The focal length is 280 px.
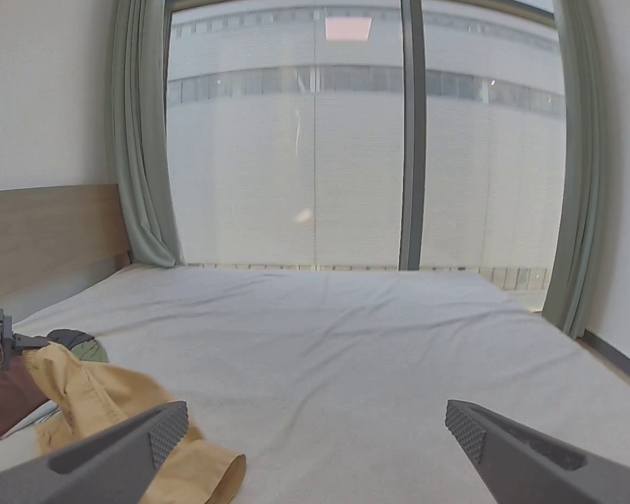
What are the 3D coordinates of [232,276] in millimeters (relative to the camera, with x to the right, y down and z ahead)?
(-399, 118, 1325)

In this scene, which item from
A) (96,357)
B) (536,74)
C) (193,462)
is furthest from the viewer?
(536,74)

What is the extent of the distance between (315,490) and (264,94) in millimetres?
1674

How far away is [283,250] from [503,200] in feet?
4.19

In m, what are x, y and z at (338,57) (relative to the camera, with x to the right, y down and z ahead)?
(0.130, -1.081, 1.386)

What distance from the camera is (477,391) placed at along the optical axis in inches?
20.30

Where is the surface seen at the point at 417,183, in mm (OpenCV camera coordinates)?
(520, -352, 1370)

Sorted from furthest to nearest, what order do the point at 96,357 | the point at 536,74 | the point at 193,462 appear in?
the point at 536,74 → the point at 96,357 → the point at 193,462

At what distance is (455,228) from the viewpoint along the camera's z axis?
1.44 meters

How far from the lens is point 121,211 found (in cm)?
141.8

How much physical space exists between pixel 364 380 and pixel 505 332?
0.52m

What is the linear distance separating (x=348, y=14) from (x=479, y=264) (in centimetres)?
161.6

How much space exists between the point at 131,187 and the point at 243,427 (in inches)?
55.76

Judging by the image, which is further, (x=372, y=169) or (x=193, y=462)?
(x=372, y=169)

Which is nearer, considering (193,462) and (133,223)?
(193,462)

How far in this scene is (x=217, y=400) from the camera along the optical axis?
1.686ft

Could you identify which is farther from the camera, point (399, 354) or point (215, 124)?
point (215, 124)

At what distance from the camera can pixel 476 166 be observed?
136.5 cm

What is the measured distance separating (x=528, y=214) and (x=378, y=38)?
4.309 feet

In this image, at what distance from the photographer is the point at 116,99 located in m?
1.22

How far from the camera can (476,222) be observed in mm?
1424

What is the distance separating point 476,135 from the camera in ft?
4.37

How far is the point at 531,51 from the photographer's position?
1201 millimetres
